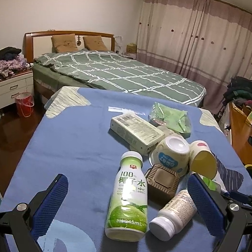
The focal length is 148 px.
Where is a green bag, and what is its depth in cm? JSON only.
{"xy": [169, 118], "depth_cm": 44.0}
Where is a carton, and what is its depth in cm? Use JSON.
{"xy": [136, 131], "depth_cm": 33.7}
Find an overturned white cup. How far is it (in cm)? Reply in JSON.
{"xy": [171, 155], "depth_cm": 27.3}
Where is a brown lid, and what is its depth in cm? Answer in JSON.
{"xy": [162, 183], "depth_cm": 23.5}
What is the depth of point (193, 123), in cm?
48.7
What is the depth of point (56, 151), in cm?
28.2
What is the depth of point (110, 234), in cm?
15.2
